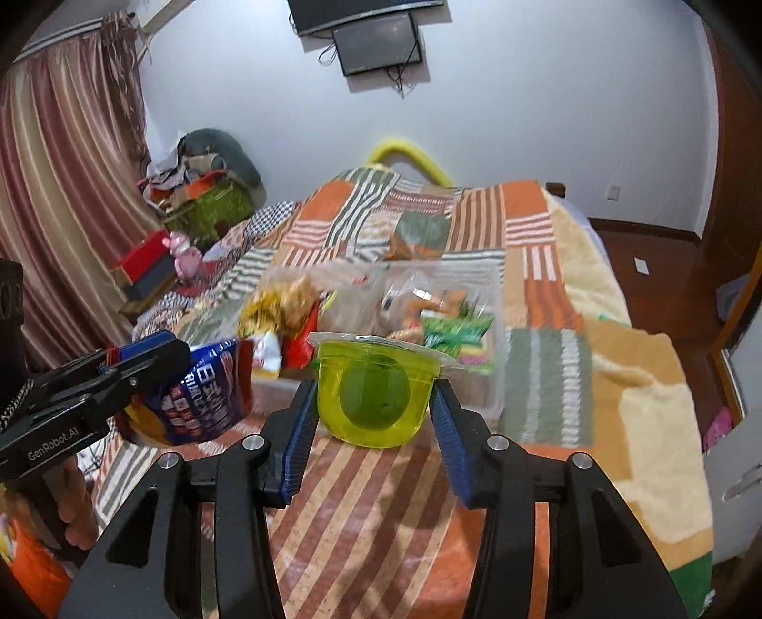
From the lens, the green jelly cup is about 100 mm away.
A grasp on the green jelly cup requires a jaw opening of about 42 mm.
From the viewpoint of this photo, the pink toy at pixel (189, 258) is 1003 mm away.
